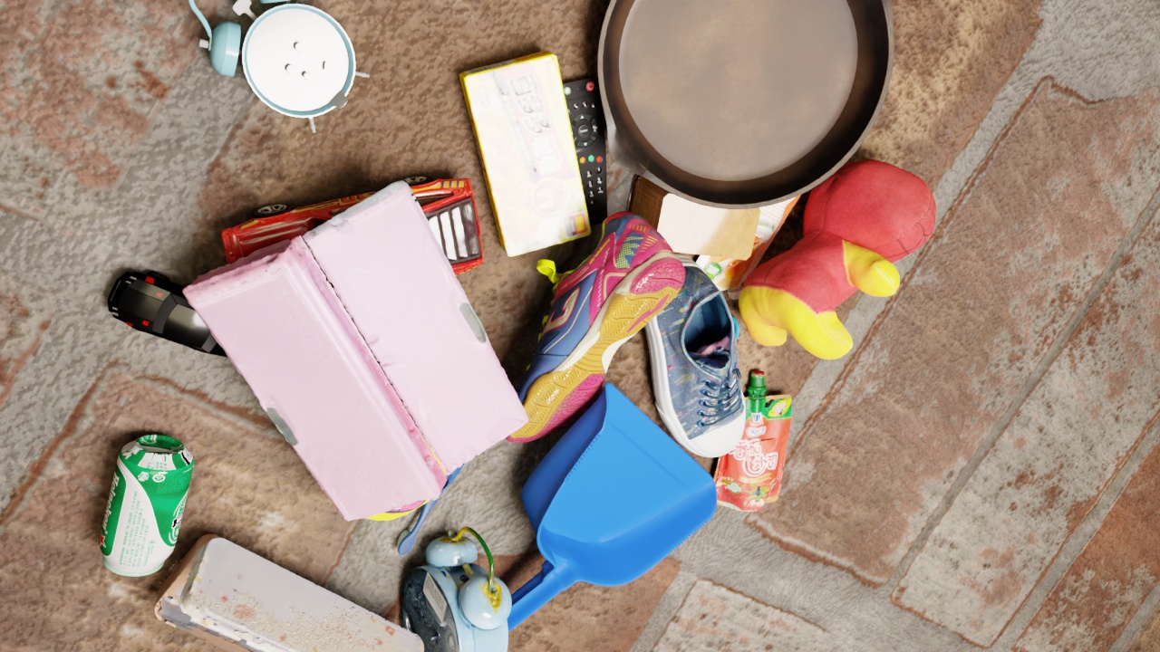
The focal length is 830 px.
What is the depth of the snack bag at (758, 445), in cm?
89.6
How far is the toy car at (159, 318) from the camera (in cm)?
60.5
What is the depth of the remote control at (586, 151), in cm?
70.8
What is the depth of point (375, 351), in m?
0.591
